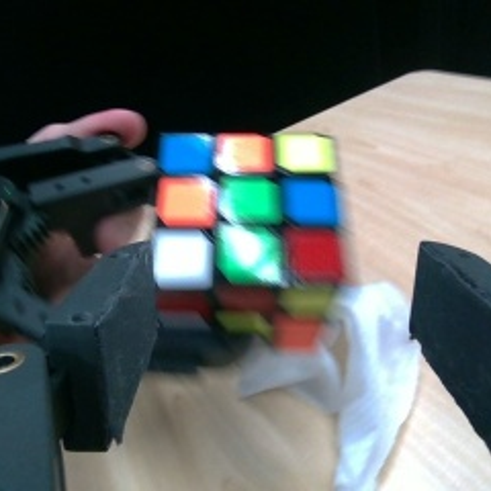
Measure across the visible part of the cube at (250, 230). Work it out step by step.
Real size ≈ 6.5 cm
Opposite edges: (250, 134), (250, 334)
Apparent size = 334 - 134 = 200 px
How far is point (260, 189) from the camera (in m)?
0.136
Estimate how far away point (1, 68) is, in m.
0.791
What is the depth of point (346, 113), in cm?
51.8
